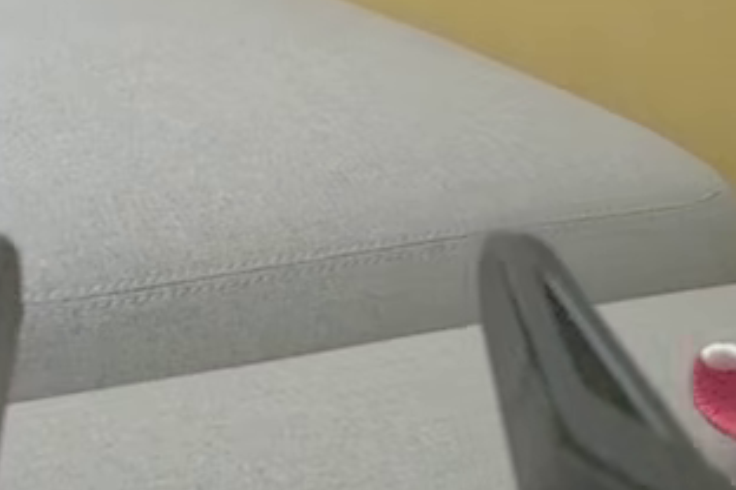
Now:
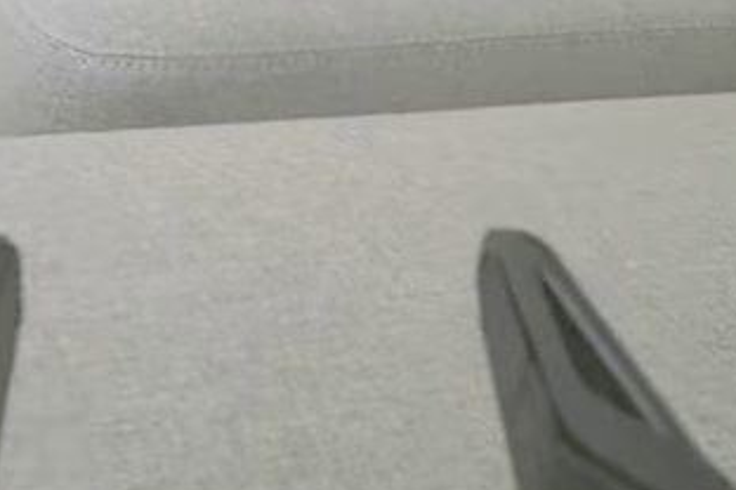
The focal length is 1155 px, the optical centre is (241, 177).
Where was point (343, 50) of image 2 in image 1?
[201, 281]
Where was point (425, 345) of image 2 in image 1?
out of view
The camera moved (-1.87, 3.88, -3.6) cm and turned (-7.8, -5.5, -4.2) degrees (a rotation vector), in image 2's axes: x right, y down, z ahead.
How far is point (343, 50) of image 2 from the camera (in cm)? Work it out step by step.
Same point in image 1: (201, 281)
Lens distortion: small
With the camera's turn undone = (201, 281) rotated by (7.8, 5.5, 4.2) degrees = (310, 124)
Shift in y = 124 - 50 = 74 px
Pixels from centre = 124 - 177 = -53 px
Depth = (focal length * move down - pixels from centre * move ahead) / shift = (1155 * 3.88 - (-53) * (-3.6)) / 74 = (4481.4 - 190.8) / 74 = 4290.6 / 74 = 58.0 cm
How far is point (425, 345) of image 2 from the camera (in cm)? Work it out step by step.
Same point in image 1: out of view, so can't triangulate
Depth by eye ≈ 26.5 cm
